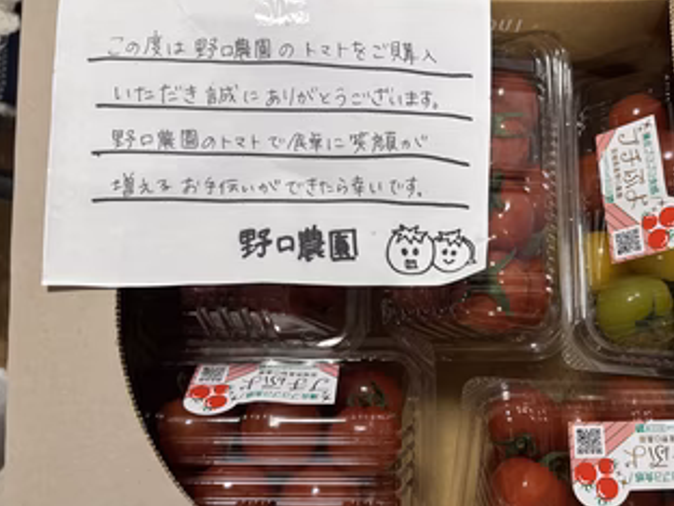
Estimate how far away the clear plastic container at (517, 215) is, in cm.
30.6
